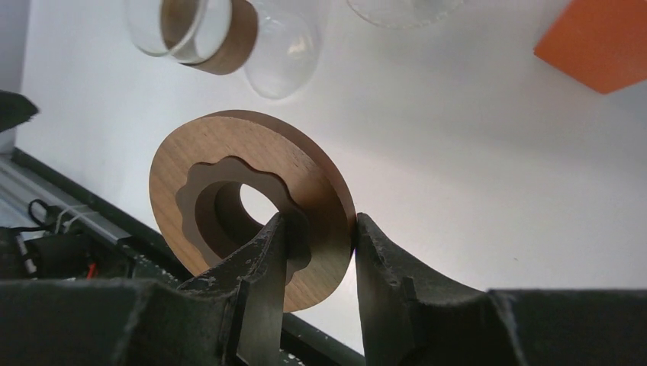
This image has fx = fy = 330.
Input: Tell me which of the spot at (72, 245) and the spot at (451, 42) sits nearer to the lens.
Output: spot at (451, 42)
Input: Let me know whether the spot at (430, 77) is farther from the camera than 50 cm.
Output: no
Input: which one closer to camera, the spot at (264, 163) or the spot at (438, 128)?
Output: spot at (264, 163)
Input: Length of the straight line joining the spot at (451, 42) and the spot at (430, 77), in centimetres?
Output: 3.0
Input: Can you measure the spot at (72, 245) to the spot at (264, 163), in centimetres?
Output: 44.6
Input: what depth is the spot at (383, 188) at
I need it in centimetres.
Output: 28.5
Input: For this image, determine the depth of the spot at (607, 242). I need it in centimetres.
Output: 22.1
